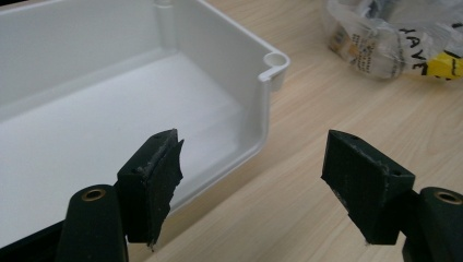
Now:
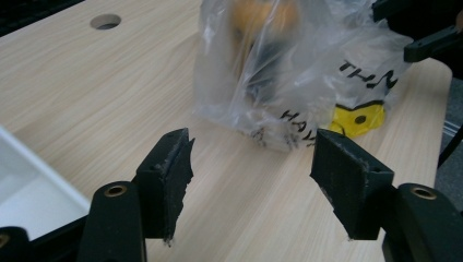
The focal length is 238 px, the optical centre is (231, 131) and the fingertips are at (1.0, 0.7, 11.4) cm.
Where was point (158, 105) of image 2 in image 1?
[272, 31]
